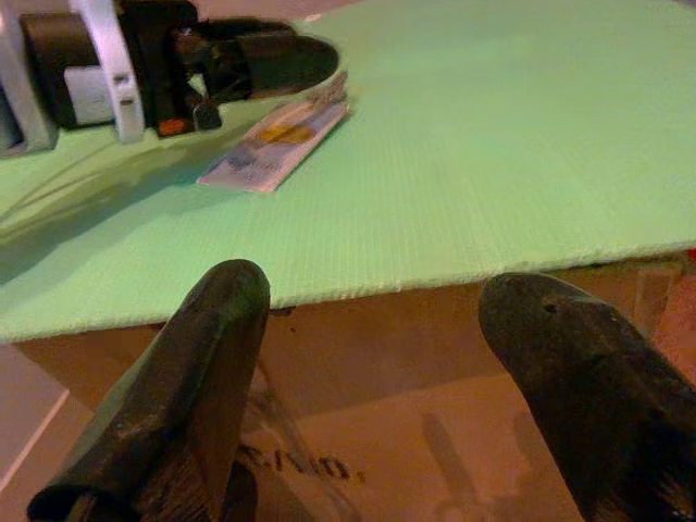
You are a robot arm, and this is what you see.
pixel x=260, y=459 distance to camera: 17.7in
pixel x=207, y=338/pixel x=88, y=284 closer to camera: Pixel x=207, y=338
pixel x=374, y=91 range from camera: 10.7in
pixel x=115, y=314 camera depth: 6.7in
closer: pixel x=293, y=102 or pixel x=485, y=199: Pixel x=485, y=199
